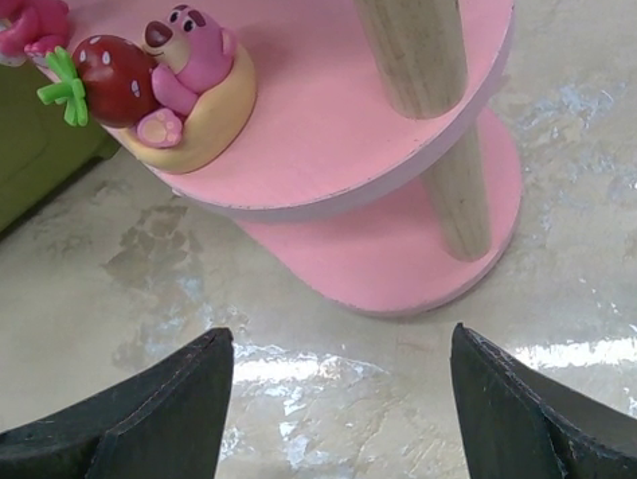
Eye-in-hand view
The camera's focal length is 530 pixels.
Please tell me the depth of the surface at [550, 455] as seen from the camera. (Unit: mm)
74 millimetres
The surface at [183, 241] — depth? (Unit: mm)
455 millimetres
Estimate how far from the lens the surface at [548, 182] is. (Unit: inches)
14.3 inches
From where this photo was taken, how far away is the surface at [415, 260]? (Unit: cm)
34.7 centimetres
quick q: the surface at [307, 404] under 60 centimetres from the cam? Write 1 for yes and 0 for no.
1
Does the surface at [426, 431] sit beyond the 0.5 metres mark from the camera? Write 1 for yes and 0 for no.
0
